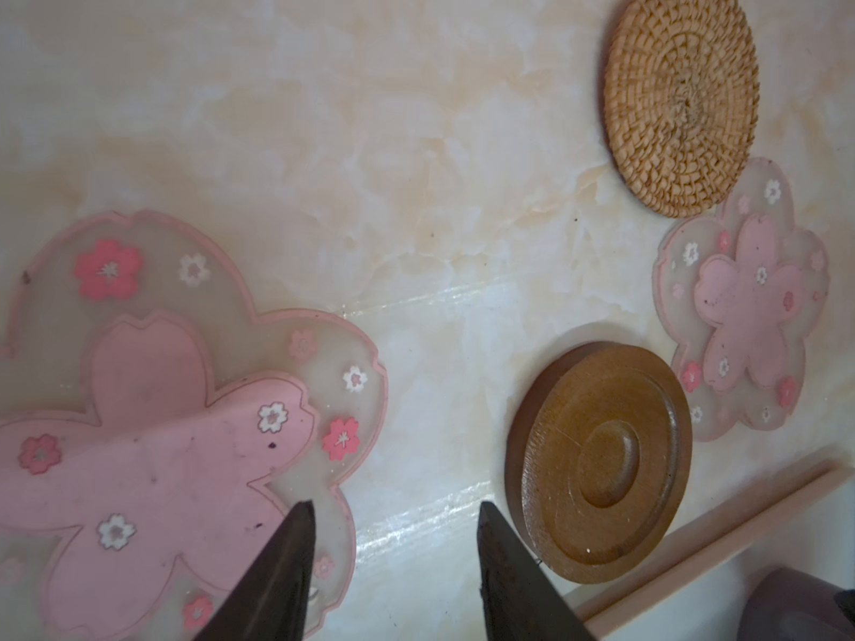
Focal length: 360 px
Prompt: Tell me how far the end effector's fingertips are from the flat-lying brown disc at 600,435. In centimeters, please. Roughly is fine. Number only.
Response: 13

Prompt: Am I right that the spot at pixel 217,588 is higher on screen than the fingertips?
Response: no

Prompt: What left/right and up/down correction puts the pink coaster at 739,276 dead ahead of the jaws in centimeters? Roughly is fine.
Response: right 20 and up 1

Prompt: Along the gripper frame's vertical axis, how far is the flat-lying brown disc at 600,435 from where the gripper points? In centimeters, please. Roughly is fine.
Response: down 4

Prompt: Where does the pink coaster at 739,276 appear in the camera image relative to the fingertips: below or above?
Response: above

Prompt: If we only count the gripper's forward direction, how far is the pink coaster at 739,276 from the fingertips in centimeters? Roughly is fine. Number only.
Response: 13

